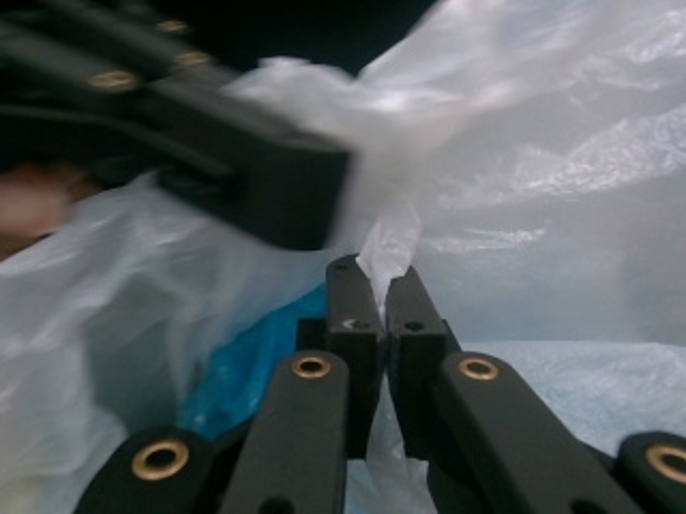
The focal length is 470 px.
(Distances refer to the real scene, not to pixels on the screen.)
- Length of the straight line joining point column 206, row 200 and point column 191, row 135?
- 1.3 centimetres
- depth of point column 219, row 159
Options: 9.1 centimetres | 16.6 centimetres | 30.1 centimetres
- 9.1 centimetres
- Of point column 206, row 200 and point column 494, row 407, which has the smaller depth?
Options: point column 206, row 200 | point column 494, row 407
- point column 494, row 407
